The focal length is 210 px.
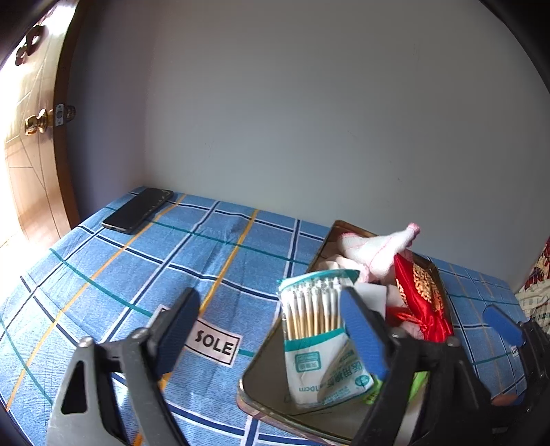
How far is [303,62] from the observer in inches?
9.78

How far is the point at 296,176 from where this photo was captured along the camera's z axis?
0.352 metres

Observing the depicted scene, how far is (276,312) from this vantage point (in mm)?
213

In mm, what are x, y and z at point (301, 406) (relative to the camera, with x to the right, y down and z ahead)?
(22, 119, 106)

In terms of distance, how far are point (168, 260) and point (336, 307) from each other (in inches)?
8.18

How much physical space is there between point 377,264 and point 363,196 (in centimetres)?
16.7

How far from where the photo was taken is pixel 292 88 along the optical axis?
276 millimetres

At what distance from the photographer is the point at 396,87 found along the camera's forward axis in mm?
233

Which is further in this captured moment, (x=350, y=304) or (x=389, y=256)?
(x=389, y=256)

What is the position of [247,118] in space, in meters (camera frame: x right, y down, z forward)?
(-0.036, -0.192, 0.315)

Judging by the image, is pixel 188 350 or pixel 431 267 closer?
pixel 188 350

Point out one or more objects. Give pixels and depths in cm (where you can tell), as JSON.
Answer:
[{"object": "wooden door", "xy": [31, 165]}, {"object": "swab pack", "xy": [316, 329], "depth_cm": 13.0}, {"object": "black phone", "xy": [138, 209], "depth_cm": 32.2}]

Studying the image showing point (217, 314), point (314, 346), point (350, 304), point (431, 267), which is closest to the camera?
point (350, 304)

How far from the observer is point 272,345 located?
0.447ft

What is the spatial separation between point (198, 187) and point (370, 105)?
1.149 feet

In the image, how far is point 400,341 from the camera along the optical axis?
0.205ft

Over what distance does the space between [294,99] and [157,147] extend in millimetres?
286

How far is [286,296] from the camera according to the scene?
0.146m
